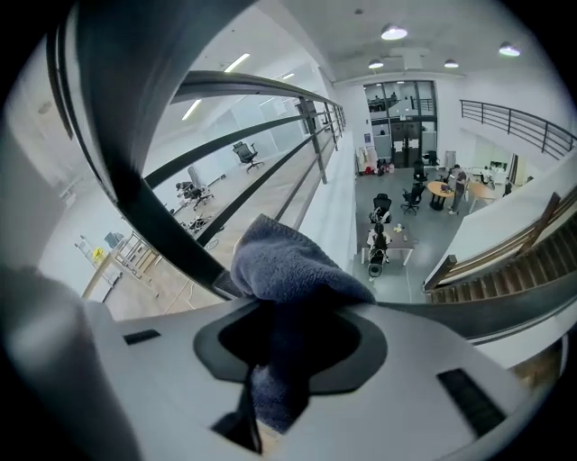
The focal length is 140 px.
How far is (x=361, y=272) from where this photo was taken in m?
3.34

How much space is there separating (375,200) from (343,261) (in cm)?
388.6

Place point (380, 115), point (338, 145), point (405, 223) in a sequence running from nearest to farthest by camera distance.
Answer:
point (338, 145) → point (405, 223) → point (380, 115)

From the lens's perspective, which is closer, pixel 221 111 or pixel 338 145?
pixel 338 145

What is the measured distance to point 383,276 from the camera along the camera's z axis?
9.807 feet

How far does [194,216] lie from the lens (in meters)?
3.05

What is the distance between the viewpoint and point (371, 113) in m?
5.04

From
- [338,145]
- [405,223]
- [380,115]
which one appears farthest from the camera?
[380,115]

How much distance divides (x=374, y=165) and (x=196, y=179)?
8.14 meters

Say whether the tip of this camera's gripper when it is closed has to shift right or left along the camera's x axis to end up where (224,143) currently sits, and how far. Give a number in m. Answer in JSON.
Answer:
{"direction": "left", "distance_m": 0.192}

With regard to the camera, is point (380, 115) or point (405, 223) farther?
point (380, 115)

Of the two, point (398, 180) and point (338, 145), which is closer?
point (338, 145)

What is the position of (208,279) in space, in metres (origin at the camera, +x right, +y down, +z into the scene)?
(-0.118, 0.077, 0.177)

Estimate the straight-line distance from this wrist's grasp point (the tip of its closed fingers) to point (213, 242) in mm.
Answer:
1826

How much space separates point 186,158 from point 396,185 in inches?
299.34

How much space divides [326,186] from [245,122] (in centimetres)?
507.7

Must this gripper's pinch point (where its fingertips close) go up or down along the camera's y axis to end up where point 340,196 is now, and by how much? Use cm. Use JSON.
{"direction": "up", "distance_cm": 32.5}

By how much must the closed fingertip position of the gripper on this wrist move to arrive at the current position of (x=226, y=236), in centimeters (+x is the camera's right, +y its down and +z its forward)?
(-78.6, 6.3, 154.9)

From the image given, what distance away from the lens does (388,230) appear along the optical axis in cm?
308.0

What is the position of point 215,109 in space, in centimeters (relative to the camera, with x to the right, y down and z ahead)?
(-304.7, -487.9, 417.7)

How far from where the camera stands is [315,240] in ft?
2.94

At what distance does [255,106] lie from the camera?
3825 millimetres

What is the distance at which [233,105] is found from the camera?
3.96 meters

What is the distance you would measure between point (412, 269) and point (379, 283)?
1.01 m

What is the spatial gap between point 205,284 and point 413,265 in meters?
4.43

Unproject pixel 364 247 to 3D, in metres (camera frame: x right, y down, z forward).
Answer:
(1.993, 0.524, 3.307)

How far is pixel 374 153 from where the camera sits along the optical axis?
602.0 centimetres
